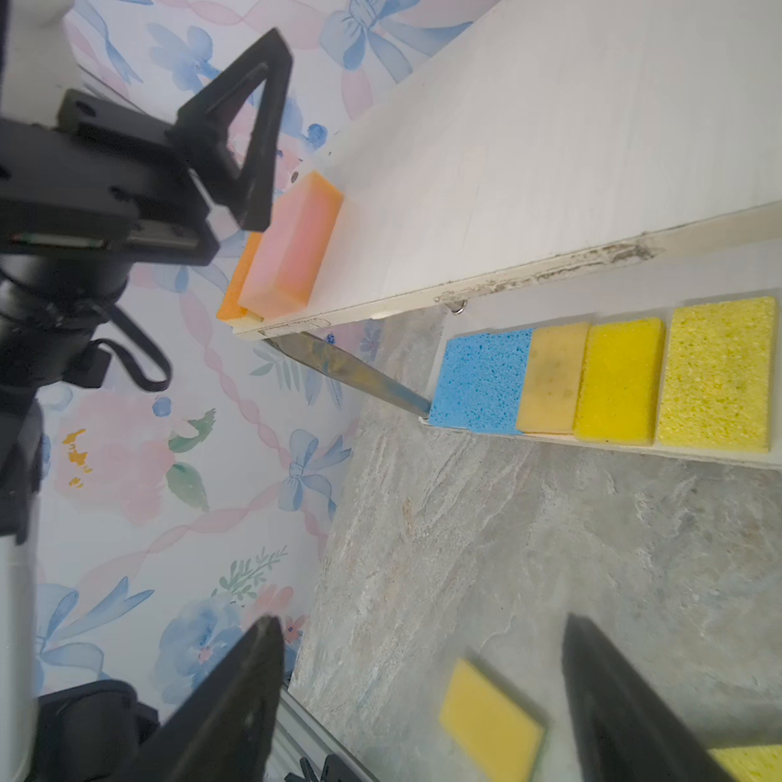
Q1. Making a two-panel strip of the tan-yellow sponge located at (717, 373) and the yellow sponge located at (487, 723) arranged as they are in the photo, which panel goes on the left, the tan-yellow sponge located at (717, 373) or the yellow sponge located at (487, 723)?
A1. The yellow sponge.

Q2. Would the tan-yellow sponge located at (717, 373) sit on the right once the photo is rotated through 180 degrees?
A2. No.

